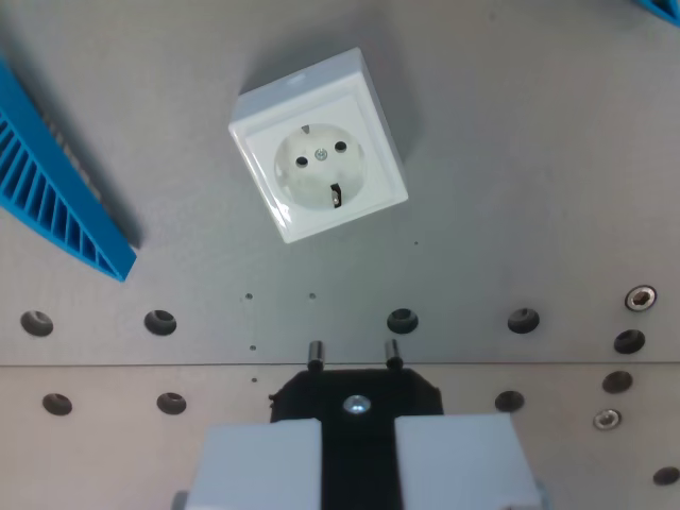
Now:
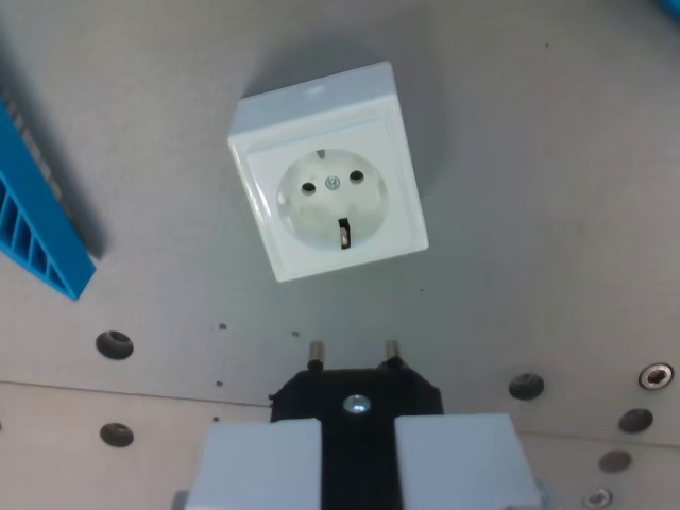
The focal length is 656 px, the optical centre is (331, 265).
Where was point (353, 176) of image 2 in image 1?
[337, 147]
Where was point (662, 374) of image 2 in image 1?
[646, 296]
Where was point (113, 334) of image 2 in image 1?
[157, 313]
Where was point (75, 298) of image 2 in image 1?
[122, 279]
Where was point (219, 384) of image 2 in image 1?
[253, 348]
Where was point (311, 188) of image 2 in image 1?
[304, 161]
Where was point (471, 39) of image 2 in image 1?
[425, 18]
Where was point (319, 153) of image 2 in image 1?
[304, 129]
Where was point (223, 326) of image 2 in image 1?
[249, 296]
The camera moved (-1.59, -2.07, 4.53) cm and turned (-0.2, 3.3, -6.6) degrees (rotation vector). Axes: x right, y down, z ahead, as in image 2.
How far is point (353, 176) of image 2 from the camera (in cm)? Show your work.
In image 1: (337, 147)
Lens distortion: small
With the camera's turn undone = (337, 147) rotated by (0.2, -3.3, 6.6) degrees = (313, 144)
Disparity in x = 313 - 353 = -40 px
Pixels from centre = 313 - 331 = -18 px
Depth = (focal length · move right - pixels from centre · move ahead) / disparity = (656 · (-1.59) - (-18) · 4.53) / (-40) = (-1043.04 - (-81.54)) / (-40) = -961.5 / (-40) = 24.0 cm
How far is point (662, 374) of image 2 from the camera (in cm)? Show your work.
In image 1: (646, 296)
Lens distortion: small
With the camera's turn undone = (646, 296) rotated by (0.2, -3.3, 6.6) degrees = (595, 326)
Disparity in x = 595 - 662 = -67 px
Pixels from centre = 595 - 331 = 264 px
Depth = (focal length · move right - pixels from centre · move ahead) / disparity = (656 · (-1.59) - 264 · 4.53) / (-67) = (-1043.04 - 1195.92) / (-67) = -2238.96 / (-67) = 33.4 cm
